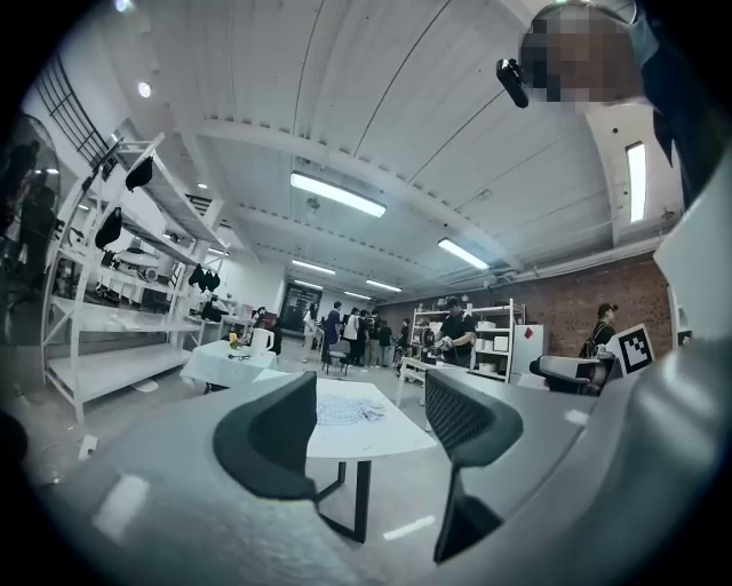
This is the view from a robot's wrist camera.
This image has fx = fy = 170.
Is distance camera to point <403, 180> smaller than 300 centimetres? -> Yep
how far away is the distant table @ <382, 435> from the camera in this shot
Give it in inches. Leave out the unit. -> 19.2
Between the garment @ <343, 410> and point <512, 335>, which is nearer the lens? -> garment @ <343, 410>
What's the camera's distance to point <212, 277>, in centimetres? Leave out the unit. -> 187.5
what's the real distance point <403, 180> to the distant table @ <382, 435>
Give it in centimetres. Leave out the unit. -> 237.2
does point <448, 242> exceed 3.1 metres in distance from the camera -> Nope
